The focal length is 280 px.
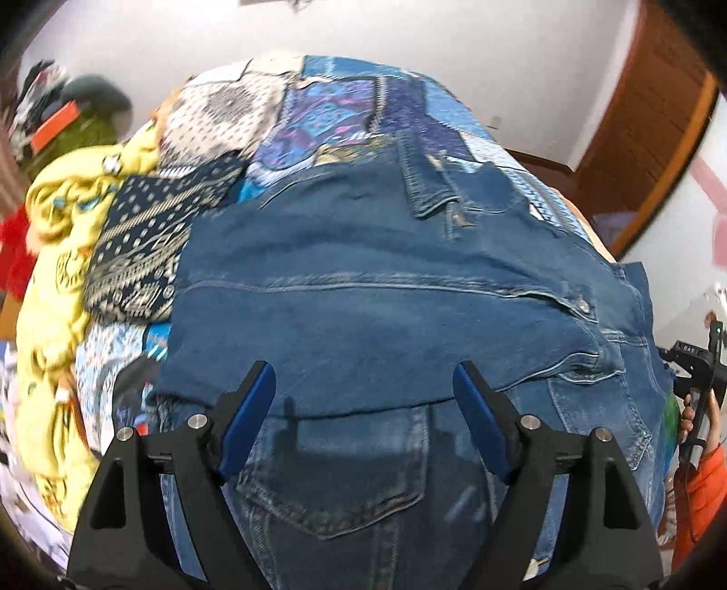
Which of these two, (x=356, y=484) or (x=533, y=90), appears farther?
(x=533, y=90)

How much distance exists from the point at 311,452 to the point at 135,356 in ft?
0.72

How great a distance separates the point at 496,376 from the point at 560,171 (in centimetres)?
233.4

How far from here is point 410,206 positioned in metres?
0.26

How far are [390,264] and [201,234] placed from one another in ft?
0.60

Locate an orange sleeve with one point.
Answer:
(704,490)

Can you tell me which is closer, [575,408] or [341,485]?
[341,485]

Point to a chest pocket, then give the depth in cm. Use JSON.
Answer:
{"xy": [336, 472], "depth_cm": 13.7}

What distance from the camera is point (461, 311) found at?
214 mm

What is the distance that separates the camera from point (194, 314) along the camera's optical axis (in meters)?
0.20

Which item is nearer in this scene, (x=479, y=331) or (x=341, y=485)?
(x=341, y=485)

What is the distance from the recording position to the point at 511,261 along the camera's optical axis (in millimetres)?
255

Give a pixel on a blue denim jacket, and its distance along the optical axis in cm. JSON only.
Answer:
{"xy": [364, 291], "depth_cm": 21.5}

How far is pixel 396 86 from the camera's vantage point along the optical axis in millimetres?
453

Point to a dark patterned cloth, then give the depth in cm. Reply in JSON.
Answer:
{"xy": [136, 245], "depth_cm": 24.5}

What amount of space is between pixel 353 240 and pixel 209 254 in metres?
0.13

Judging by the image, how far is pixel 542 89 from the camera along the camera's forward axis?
111.6cm

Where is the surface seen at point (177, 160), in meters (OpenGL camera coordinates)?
(-0.328, 0.232, -0.370)

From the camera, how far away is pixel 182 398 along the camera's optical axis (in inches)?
6.28

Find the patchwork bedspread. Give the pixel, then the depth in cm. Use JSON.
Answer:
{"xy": [336, 114], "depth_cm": 41.2}

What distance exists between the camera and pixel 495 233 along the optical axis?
270mm

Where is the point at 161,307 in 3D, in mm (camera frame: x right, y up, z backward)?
(-204, -15, -228)
